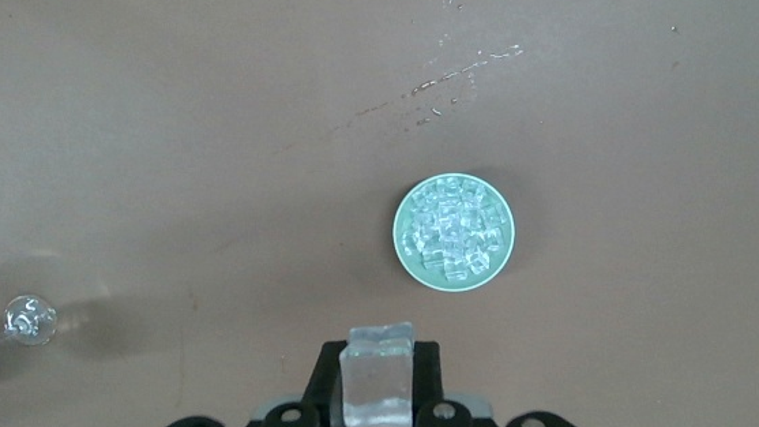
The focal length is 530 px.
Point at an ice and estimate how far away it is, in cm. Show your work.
Location: (376, 360)
Edges: (342, 374), (411, 376)
Apparent size = √((411 - 342)² + (376 - 374)²) = 69 px
Real size ≈ 1.9 cm
Depth = focal length × real size / apparent size = 530 × 1.9 / 69 = 14.6 cm
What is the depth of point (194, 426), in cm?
10.9
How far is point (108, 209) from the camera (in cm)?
65.2
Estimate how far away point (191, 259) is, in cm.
65.6
